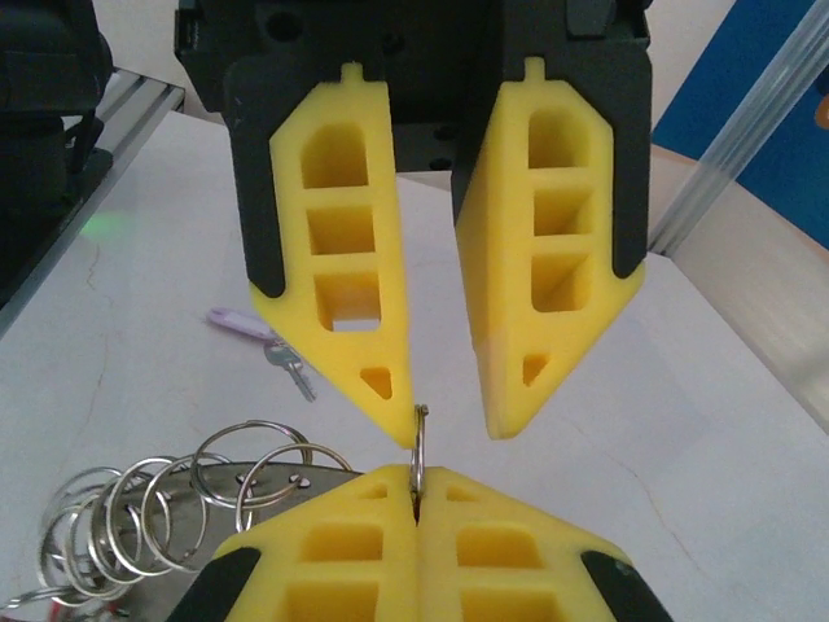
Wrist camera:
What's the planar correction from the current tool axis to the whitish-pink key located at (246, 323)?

left: 4.4 inches, then down: 3.4 inches

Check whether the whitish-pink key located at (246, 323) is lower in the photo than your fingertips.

no

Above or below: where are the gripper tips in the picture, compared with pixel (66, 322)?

below

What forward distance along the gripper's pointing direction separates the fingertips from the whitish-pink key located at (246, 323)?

8.9 inches

